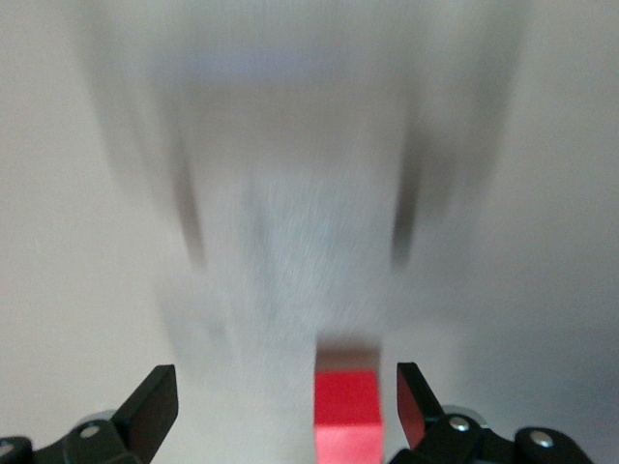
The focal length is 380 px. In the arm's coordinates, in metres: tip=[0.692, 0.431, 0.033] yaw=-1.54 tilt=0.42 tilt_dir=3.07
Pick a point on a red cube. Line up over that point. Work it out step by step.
Red cube: pixel (346, 411)
Going straight down, the gripper lands at: (294, 306)
Error right in the image ~ 0.029 m
Error up in the image ~ -0.046 m
Image right, in the arm's axes = (cos(yaw), sin(yaw)) = (cos(-1.54), sin(-1.54)) = (0.031, -1.000)
Image up, in the arm's axes = (-sin(yaw), cos(yaw)) = (1.000, 0.031)
Move = error right * image right + error up * image up = 0.029 * (0.031, -1.000) + (-0.046) * (1.000, 0.031) = (-0.045, -0.030) m
Target = tip + move = (0.692, 0.431) + (-0.045, -0.030) = (0.647, 0.401) m
Length of the move = sqrt((-0.045)**2 + (-0.030)**2) = 0.054 m
Lined up before moving (within 0.02 m)? 0.054 >= 0.02, so no
